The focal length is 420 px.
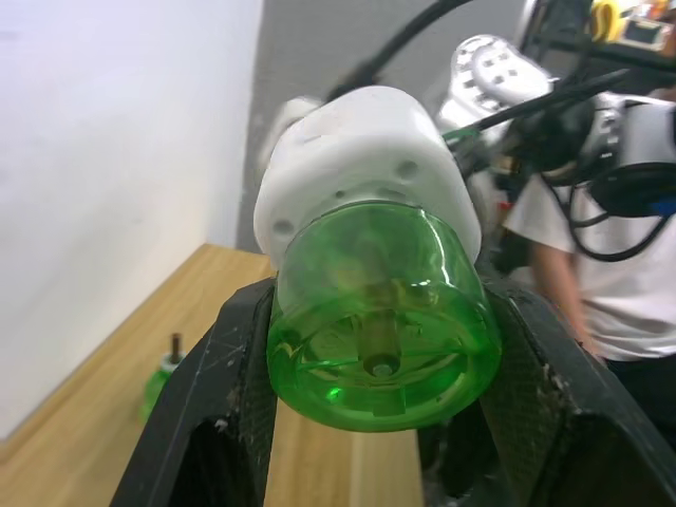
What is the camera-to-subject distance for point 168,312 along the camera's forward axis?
43.9 centimetres

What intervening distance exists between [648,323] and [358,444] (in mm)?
780

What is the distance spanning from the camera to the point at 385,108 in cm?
9.8

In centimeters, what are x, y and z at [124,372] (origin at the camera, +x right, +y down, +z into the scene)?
(-17.7, 10.2, 34.8)

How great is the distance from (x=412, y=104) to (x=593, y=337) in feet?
3.086

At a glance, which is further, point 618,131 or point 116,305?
point 116,305

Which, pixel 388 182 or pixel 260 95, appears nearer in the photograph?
pixel 388 182

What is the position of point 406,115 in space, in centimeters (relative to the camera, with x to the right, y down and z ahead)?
(1.6, -3.1, 9.6)

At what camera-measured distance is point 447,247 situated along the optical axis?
78 millimetres

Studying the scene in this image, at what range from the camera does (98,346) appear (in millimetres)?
373

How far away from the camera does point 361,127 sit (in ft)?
0.301

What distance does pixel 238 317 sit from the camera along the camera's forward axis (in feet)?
0.249

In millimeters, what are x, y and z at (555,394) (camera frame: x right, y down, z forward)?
(32, 21, 60)

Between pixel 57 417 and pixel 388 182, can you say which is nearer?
pixel 388 182

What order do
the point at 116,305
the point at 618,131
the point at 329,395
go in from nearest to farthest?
1. the point at 329,395
2. the point at 618,131
3. the point at 116,305

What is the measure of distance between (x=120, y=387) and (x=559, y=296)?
2.534 ft

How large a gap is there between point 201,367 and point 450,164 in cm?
6.5

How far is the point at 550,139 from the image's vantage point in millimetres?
261

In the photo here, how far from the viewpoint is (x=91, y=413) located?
30.5cm

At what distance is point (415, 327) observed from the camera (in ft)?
0.225

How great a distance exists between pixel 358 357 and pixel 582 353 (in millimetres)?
35

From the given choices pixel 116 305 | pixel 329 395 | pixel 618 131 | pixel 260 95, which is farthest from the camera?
pixel 260 95

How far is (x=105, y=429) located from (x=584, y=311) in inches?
34.17
